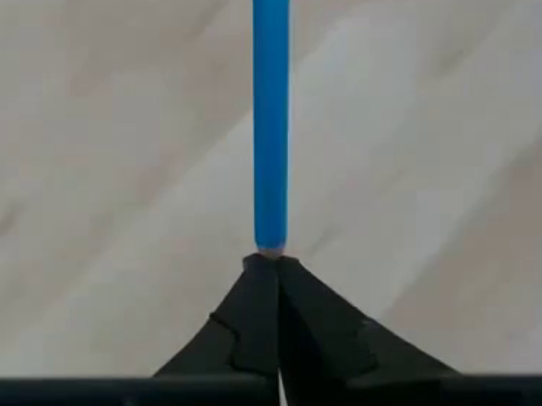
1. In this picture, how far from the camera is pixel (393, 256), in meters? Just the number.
0.189
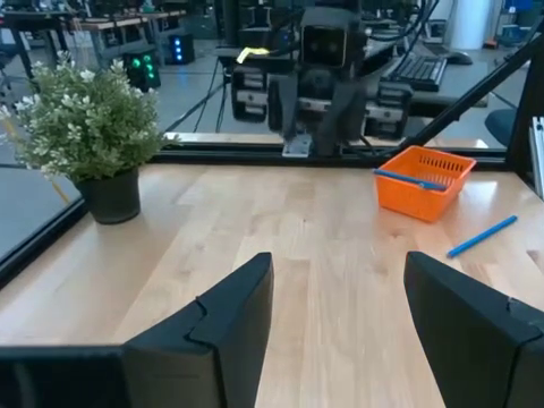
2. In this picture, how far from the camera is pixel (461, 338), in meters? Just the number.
0.071
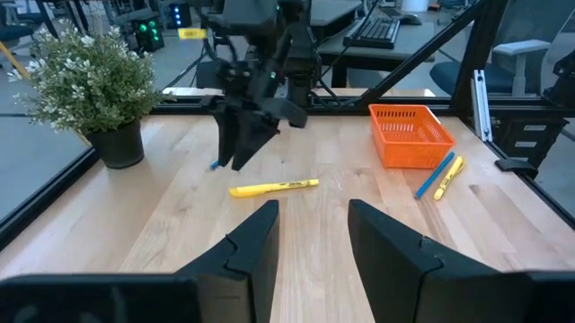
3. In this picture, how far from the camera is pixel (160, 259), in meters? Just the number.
0.342
